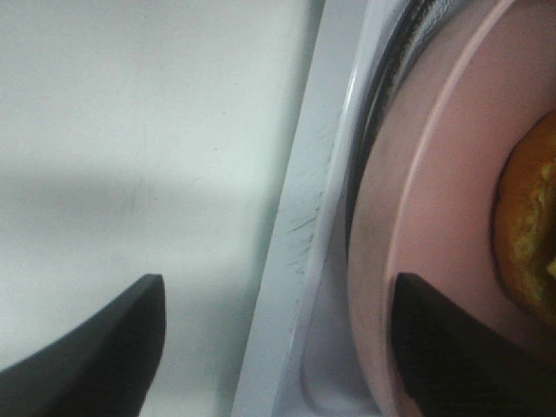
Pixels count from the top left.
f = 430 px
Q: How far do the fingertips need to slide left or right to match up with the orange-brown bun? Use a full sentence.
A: The TCP must translate sideways to align with the orange-brown bun, by 0.098m right.
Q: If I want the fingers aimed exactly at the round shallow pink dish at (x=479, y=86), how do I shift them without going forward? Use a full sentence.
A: In the wrist camera view, aligning the jaws with the round shallow pink dish takes a move of 0.080m right and 0.050m up.
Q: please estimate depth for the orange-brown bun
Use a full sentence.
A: The distance between the lens and the orange-brown bun is 0.172m.
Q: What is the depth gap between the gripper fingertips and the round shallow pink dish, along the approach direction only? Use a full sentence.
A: The along-axis distance from the fingertips to the round shallow pink dish works out to 0.071m.
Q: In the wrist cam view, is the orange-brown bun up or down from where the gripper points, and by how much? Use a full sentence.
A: The vertical component of the orange-brown bun's offset from the gripper axis, in the wrist image, is 0.006m up.
